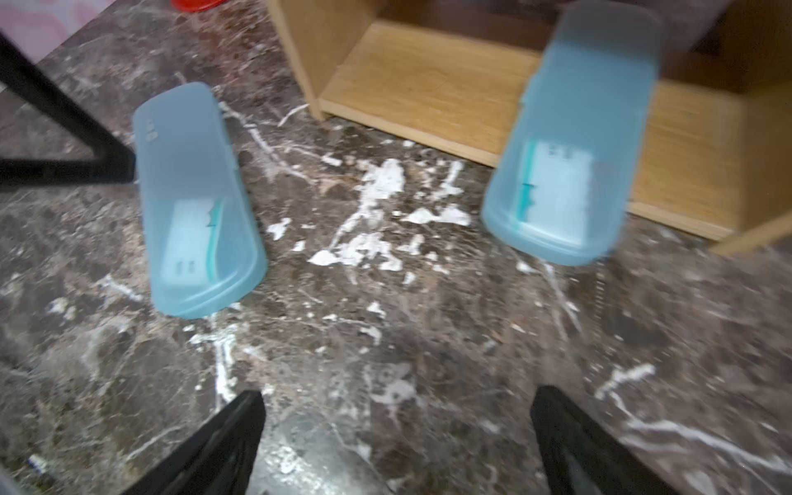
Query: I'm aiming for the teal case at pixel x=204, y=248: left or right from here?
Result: left
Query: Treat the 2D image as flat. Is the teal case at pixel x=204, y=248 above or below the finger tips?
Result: above
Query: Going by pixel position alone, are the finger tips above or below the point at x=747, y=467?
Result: above
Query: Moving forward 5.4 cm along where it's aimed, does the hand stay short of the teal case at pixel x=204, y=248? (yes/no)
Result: yes
